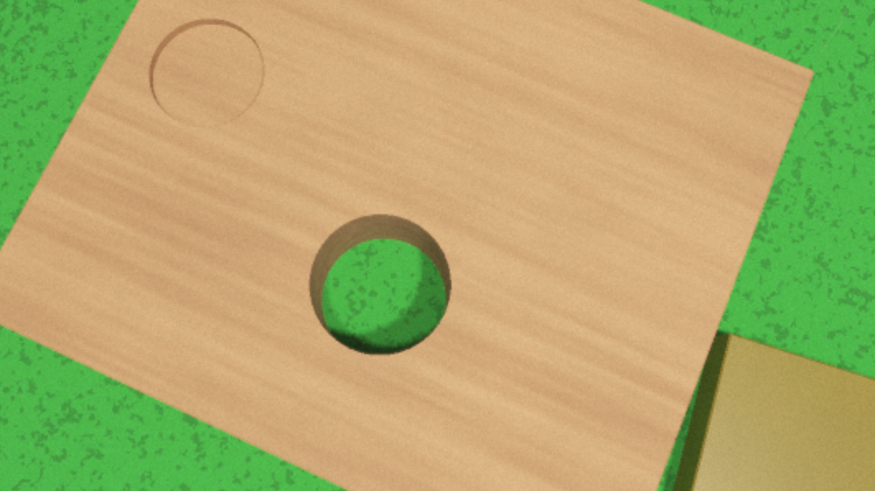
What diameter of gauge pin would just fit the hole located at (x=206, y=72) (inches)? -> ~1.2 in.
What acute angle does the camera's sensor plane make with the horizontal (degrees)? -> ~10 degrees.
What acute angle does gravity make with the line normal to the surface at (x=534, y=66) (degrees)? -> ~0 degrees.
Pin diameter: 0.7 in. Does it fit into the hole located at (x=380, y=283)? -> Yes.
